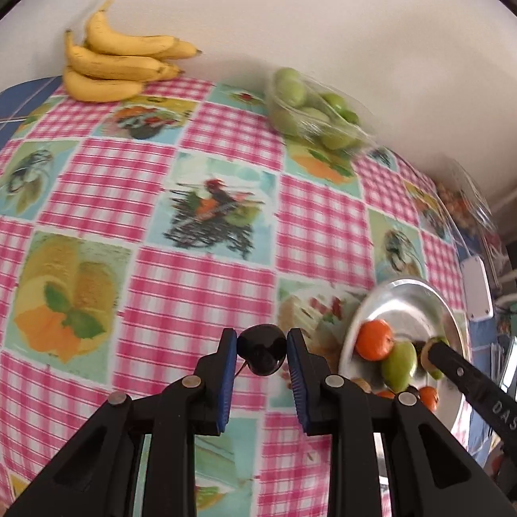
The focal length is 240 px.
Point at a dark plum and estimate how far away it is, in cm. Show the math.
Location: (261, 353)
Opposite edges: (245, 363), (283, 332)
Size in the image = sqrt((283 - 245)^2 + (363 - 332)^2) = 49 px
True size: about 2.5 cm
Distance from the camera = focal length * true size / size in the image = 240 * 2.5 / 49 = 12.2 cm
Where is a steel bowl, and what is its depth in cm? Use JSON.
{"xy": [415, 296], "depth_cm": 25.3}
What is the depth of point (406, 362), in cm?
19.4
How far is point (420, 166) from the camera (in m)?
0.42
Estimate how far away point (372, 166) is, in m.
0.35
